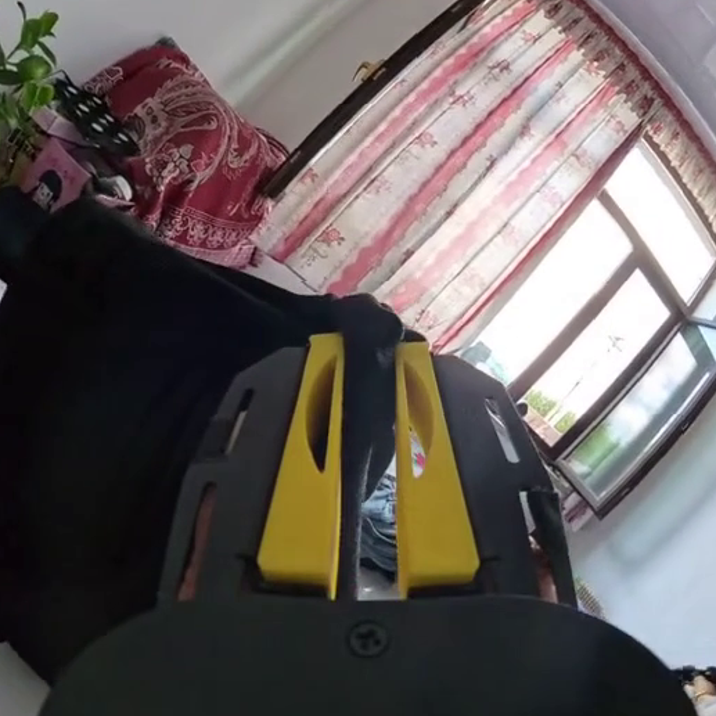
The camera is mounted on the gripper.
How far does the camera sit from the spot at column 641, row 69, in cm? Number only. 178.6
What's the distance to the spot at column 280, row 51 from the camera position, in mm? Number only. 1719
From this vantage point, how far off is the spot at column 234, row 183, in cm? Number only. 144.0
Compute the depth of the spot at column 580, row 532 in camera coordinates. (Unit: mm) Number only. 2457
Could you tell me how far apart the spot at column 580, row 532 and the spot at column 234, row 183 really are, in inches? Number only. 123.0
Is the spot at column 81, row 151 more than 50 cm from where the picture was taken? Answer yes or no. yes
